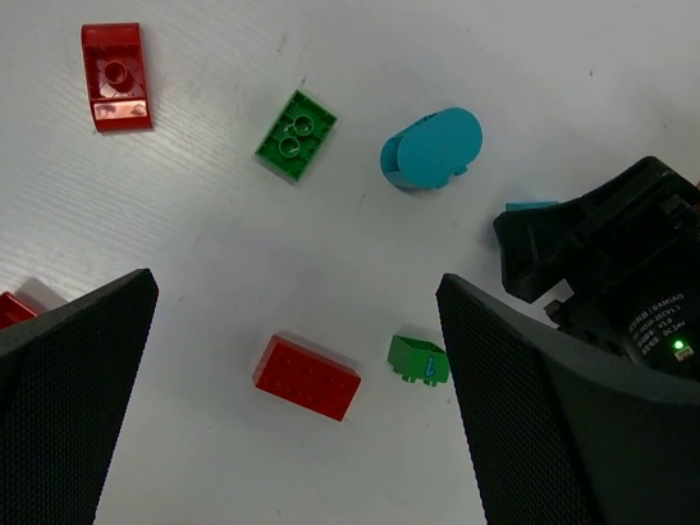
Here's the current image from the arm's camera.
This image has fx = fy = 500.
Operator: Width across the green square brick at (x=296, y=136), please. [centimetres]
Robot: Probably around 3.2 centimetres.
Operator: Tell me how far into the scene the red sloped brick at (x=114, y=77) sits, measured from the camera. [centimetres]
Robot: It's about 28.6 centimetres away.
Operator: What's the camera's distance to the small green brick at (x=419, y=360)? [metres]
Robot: That's 0.323 metres.
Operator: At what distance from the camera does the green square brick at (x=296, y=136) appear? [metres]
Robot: It's about 0.310 metres away.
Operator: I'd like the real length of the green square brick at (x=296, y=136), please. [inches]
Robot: Looks like 1.9 inches.
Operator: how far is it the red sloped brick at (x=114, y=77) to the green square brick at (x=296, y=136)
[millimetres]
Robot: approx 110 millimetres
